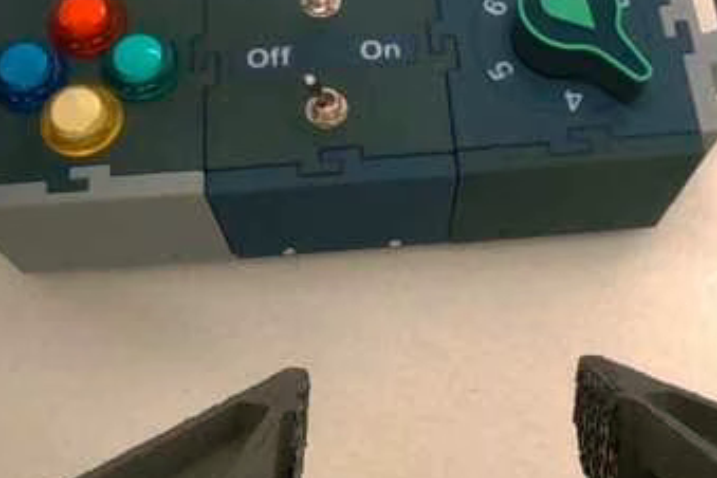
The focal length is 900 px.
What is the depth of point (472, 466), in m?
0.392
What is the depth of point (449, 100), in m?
0.362
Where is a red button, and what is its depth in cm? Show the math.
Position in the image: (89, 13)
Opposite edges: (49, 23), (125, 23)
Apparent size = 125 - 49 = 76 px
Physical size ≈ 3.0 cm
Depth = focal length · physical size / apparent size = 900 · 3.0 / 76 = 35.5 cm
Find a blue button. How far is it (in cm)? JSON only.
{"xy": [26, 77], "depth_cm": 35.9}
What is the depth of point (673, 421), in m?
0.109
